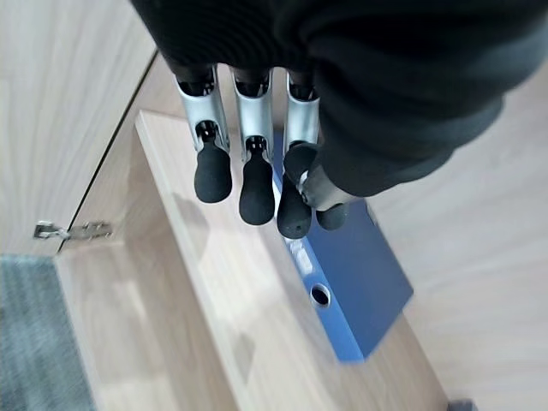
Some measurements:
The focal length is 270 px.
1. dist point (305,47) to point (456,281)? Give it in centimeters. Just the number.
46.2
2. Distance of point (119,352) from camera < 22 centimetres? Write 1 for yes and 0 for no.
0
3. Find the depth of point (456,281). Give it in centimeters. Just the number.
41.4
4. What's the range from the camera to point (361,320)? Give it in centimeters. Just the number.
29.9
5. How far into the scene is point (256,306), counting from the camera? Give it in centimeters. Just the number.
24.7
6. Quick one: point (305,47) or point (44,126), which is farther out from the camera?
point (44,126)
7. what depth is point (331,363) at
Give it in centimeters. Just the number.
28.0
